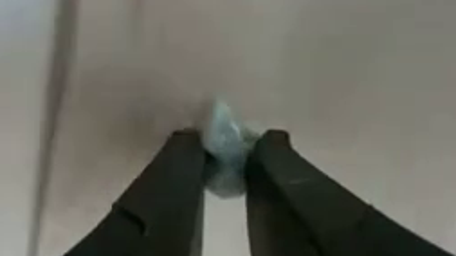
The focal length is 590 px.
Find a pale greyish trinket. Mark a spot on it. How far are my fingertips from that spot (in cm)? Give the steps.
Where the fingertips would meet: at (237, 167), depth ≈ 10.9 cm
Pale greyish trinket: at (224, 128), depth ≈ 11.2 cm
Forward = object depth - fingertip depth = 11.2 - 10.9 = 0.3 cm
Right of the fingertips ≈ -0.2 cm
Down from the fingertips ≈ -0.7 cm
Total distance = sqrt(forward^2 + right^2 + down^2) = sqrt(0.3^2 + (-0.2)^2 + (-0.7)^2) = 0.8 cm
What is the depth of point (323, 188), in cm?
8.2
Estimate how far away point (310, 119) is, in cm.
11.7
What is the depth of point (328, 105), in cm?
11.7
